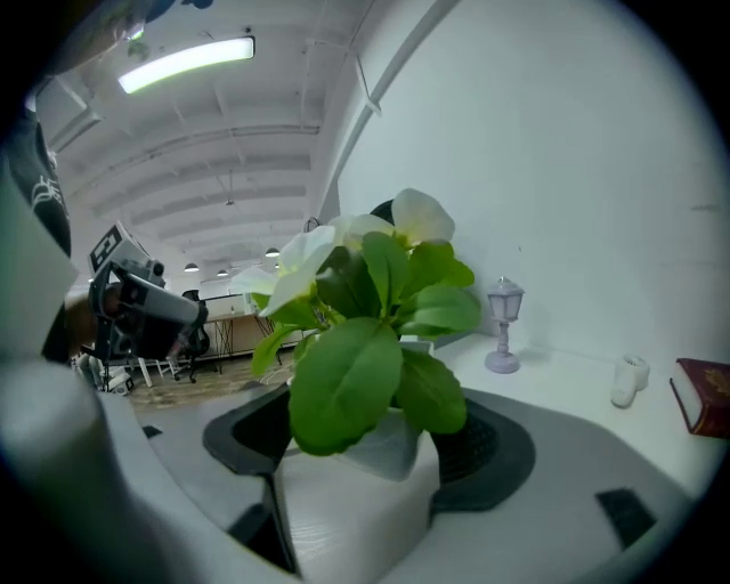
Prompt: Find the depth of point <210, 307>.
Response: 192 cm.

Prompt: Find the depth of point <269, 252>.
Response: 418 cm.

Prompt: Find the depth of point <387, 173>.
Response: 86 cm.

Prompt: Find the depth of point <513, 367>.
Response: 26 cm.

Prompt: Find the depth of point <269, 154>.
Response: 227 cm.

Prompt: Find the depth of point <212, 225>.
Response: 340 cm.

